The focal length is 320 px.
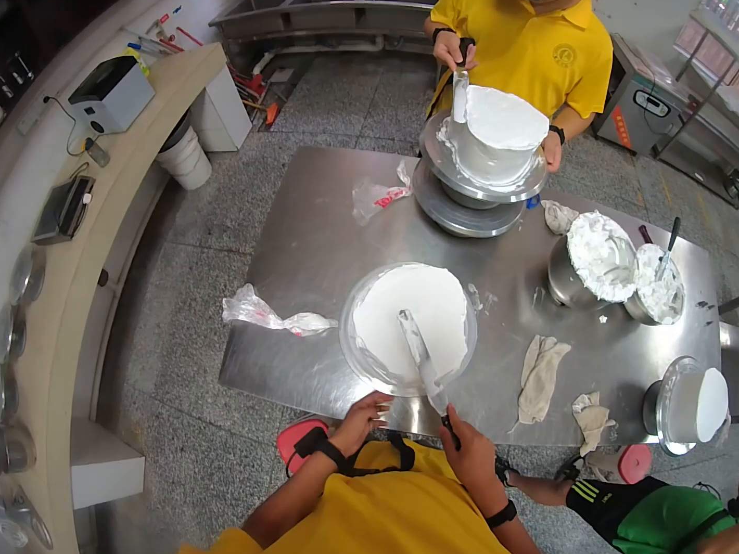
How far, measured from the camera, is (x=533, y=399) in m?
0.678

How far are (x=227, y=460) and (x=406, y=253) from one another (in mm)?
1358

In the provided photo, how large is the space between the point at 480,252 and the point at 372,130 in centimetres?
142.1

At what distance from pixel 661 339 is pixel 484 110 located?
0.916 metres

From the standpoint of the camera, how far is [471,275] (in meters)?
0.837

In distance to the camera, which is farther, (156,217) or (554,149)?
(156,217)

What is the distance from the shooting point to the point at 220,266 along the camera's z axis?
1675mm

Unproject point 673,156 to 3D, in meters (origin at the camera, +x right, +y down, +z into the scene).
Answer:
(2.648, -1.110, 1.679)

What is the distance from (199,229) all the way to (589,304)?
1988 mm

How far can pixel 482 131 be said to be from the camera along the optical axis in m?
0.507

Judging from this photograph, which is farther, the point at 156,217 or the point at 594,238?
the point at 156,217

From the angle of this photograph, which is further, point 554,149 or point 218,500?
point 218,500

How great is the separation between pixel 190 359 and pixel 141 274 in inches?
29.10

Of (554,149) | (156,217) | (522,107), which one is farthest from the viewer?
(156,217)

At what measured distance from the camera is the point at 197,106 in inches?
59.10

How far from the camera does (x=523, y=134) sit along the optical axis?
50.6cm

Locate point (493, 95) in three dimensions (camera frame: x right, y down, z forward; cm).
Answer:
(25.0, -37.8, 54.7)

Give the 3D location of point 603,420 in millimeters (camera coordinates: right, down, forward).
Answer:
(619, 376, 617)

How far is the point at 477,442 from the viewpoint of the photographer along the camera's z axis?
17.39 inches

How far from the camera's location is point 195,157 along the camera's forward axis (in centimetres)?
167.0

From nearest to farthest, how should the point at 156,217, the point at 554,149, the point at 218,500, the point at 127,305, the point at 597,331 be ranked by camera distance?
the point at 554,149 < the point at 597,331 < the point at 218,500 < the point at 127,305 < the point at 156,217

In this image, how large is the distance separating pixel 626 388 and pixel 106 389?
8.149 ft

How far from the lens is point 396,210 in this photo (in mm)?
880
